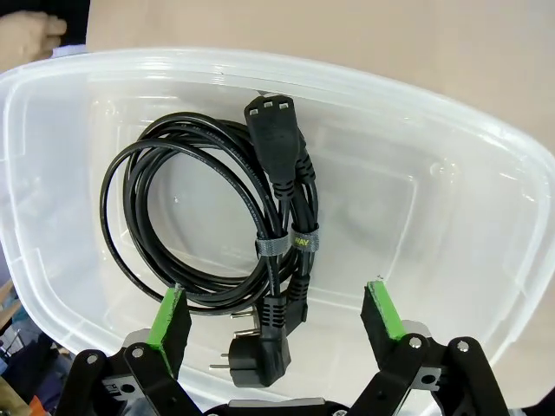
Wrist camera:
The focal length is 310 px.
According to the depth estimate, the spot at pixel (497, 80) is 171mm from the camera.
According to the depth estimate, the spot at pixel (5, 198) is 169mm from the camera.
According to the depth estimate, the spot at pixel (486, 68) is 171mm from the camera.
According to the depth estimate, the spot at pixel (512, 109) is 175mm from the camera.
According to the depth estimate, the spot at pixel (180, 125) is 199mm from the camera.
